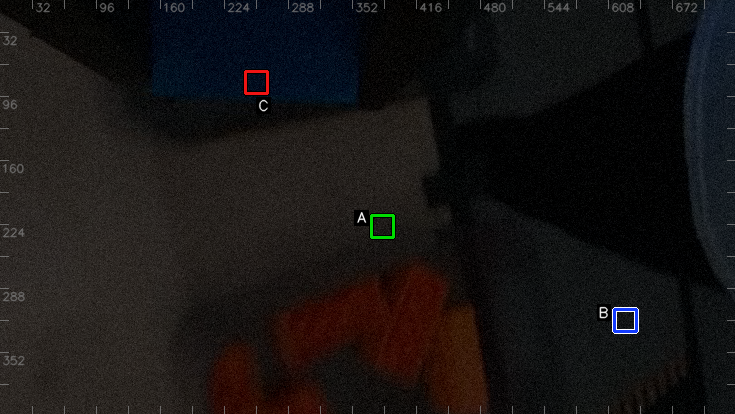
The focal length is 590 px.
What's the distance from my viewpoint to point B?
That's 1.862 metres.
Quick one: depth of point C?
I'd say 0.087 metres.
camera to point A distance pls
That's 0.372 metres.
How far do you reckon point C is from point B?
Around 1.973 metres.
